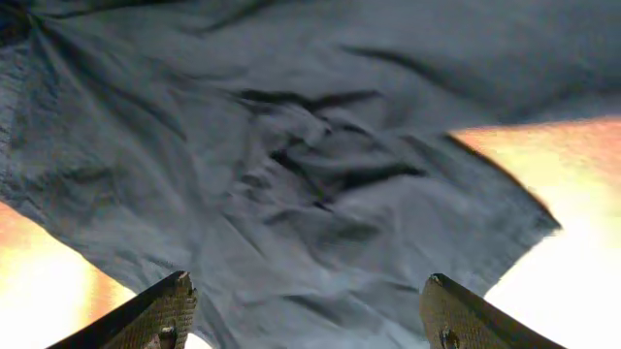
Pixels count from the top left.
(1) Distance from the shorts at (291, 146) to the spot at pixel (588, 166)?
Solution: ~19.9 cm
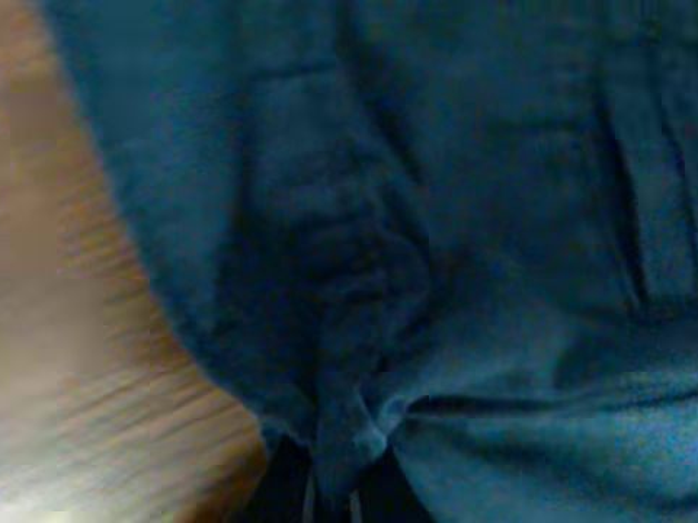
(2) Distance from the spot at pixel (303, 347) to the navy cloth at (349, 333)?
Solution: ~1.1 cm
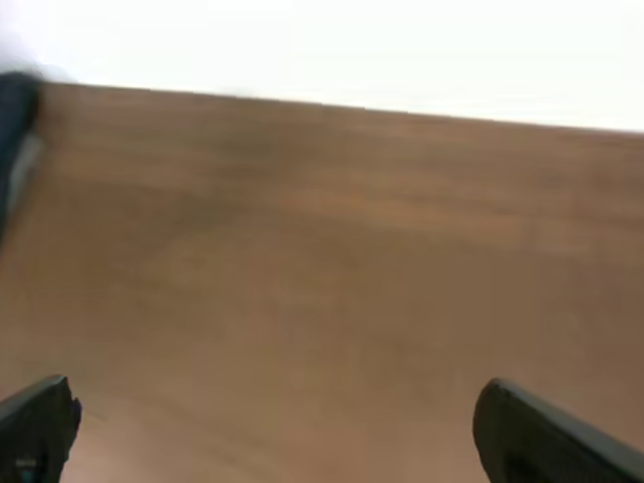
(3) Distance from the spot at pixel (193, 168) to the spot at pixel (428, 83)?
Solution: ~28.1 cm
